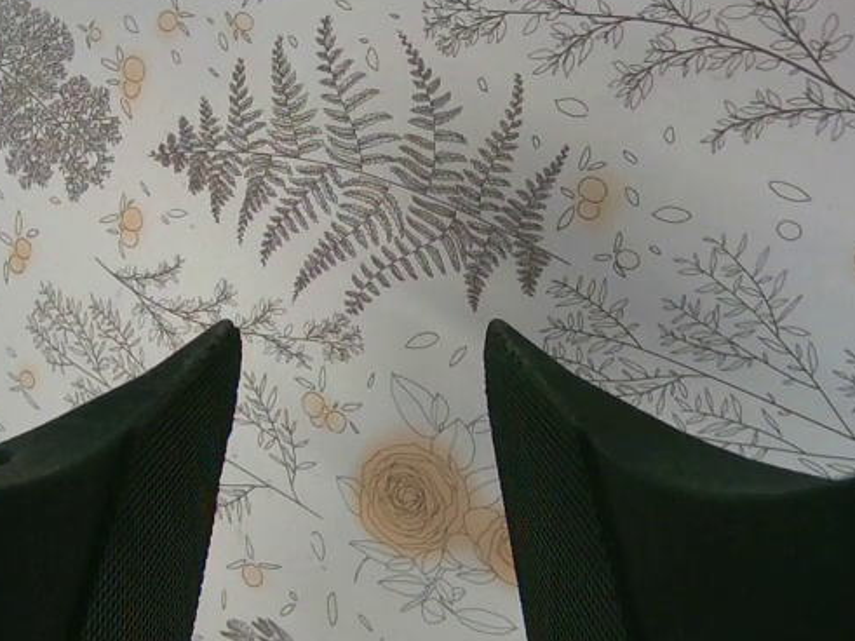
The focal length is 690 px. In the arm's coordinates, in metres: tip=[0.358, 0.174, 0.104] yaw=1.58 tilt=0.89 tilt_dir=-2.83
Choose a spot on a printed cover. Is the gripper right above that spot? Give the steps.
Printed cover: at (329, 82)
Spot straight below the gripper: (454, 295)
Offset right in the picture ≈ -0.045 m
Offset up in the picture ≈ 0.073 m
Picture right, in the arm's axes = (cos(yaw), sin(yaw)) = (cos(1.58), sin(1.58)) = (-0.009, 1.000)
Picture up, in the arm's axes = (-sin(yaw), cos(yaw)) = (-1.000, -0.009)
Move = offset right × picture right + offset up × picture up = -0.045 × (-0.009, 1.000) + 0.073 × (-1.000, -0.009) = (-0.073, -0.046) m
Goal = tip + move = (0.358, 0.174) + (-0.073, -0.046) = (0.285, 0.128) m
Length of the move = √((-0.073)² + (-0.046)²) = 0.086 m
Lined up (within 0.02 m)? 0.086 ≥ 0.02, so no
